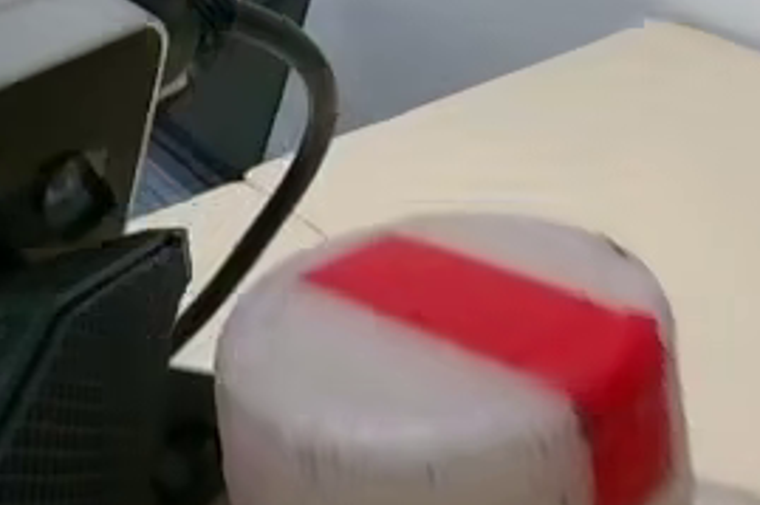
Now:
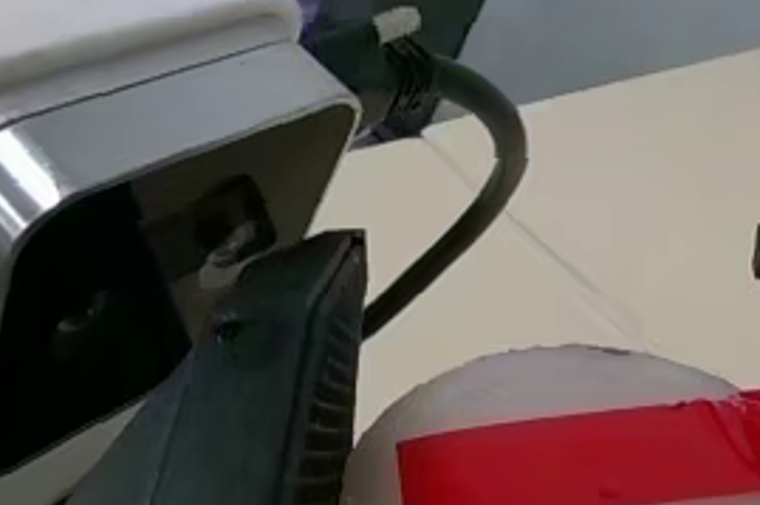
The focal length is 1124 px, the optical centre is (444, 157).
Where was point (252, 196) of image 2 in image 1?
moved
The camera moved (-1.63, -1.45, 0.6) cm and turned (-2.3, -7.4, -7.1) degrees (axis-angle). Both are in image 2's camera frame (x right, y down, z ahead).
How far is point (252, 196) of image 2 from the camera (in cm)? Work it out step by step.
In image 1: it moved, so can't triangulate
Depth ~ 11.6 cm
